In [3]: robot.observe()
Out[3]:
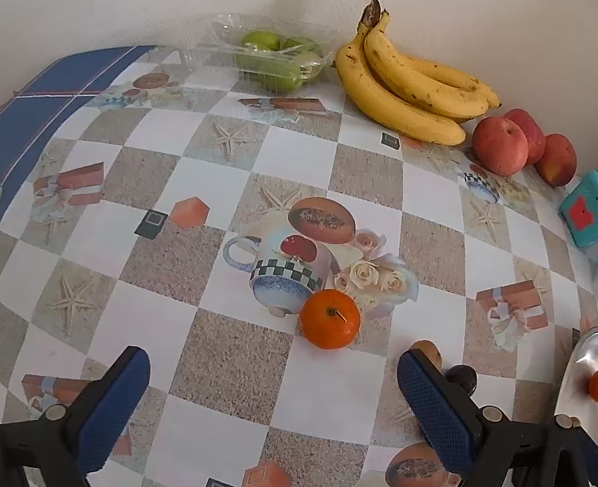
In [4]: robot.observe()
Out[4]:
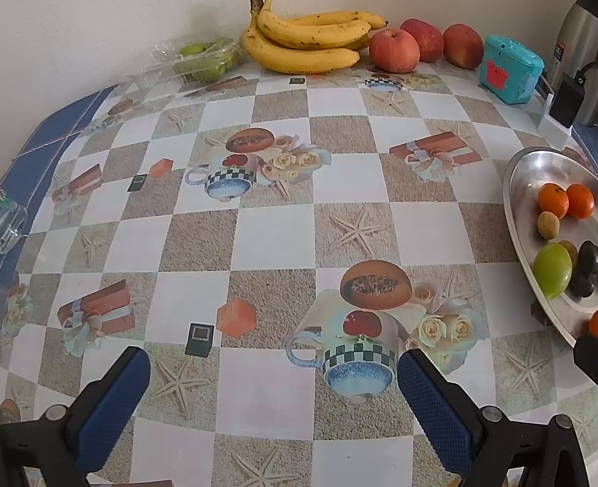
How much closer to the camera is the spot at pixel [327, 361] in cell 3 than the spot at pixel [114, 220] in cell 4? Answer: 9.3 cm
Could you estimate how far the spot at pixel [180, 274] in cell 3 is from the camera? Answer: Approx. 20.2 cm
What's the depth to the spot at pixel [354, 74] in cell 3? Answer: Approx. 29.0 cm
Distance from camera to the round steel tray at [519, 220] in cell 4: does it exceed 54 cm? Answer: No
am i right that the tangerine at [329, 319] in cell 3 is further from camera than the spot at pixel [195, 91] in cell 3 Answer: No
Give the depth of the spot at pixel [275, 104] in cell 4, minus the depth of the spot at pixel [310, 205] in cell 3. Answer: 10.0 cm
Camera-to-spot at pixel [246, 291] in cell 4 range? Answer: Approx. 22.4 cm
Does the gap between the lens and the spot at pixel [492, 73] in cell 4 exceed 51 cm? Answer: No
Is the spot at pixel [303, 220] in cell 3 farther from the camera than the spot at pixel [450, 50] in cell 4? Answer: No
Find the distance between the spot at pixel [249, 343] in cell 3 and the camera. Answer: Approx. 18.6 cm
